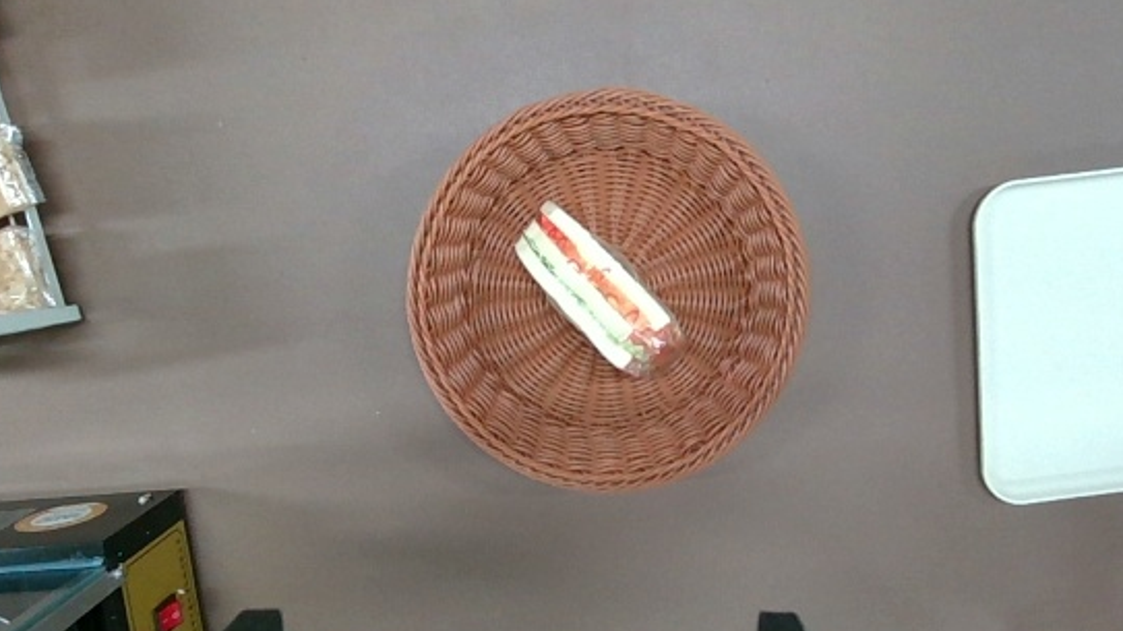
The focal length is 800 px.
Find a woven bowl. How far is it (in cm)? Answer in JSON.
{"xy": [648, 170], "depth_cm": 61.4}
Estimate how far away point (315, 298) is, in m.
0.644
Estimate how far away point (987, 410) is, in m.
0.662
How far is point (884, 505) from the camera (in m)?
0.678
